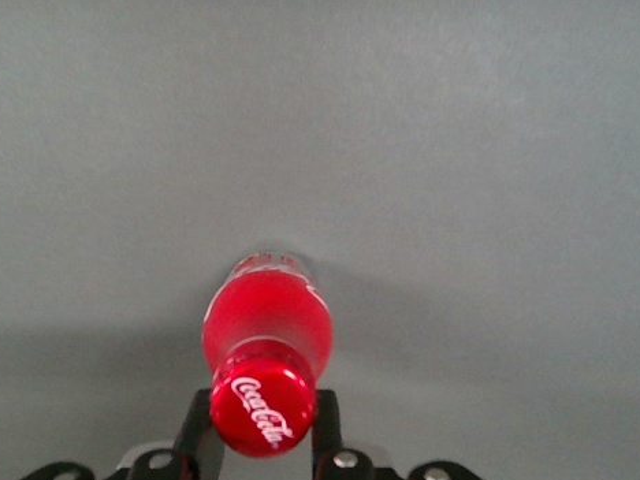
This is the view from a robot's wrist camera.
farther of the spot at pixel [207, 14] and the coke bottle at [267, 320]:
The spot at pixel [207, 14]
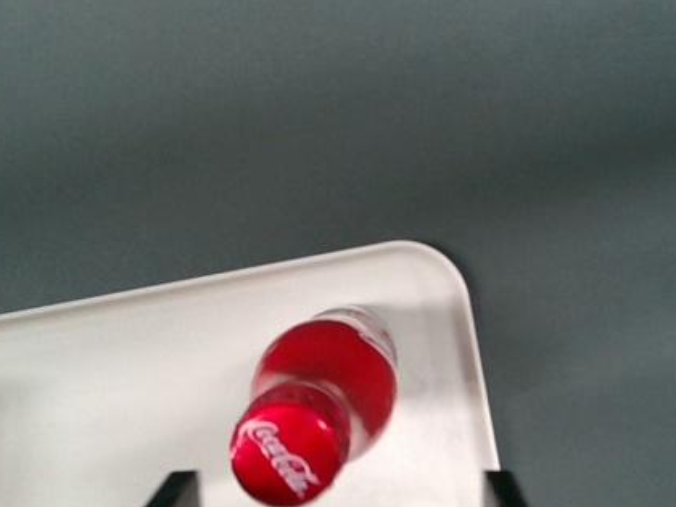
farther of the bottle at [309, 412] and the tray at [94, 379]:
The tray
